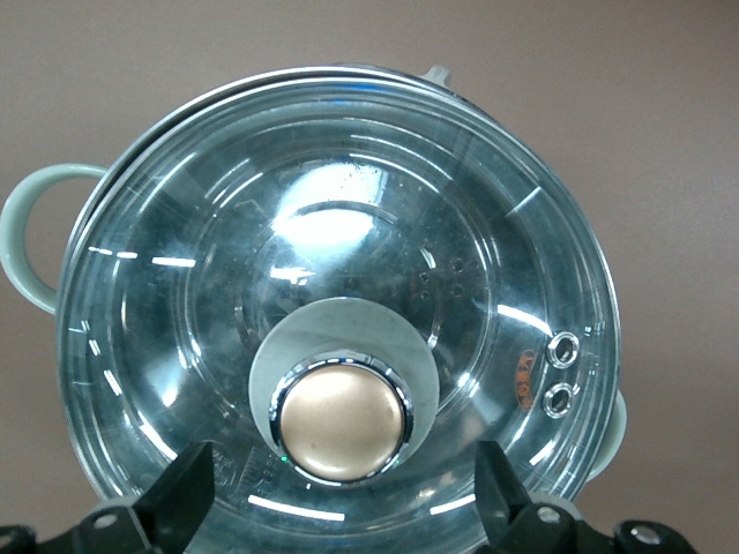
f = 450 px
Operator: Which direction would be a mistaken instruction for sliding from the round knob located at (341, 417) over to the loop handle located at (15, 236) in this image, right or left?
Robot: Right
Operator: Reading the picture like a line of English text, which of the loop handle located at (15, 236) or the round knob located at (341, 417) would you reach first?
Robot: The loop handle
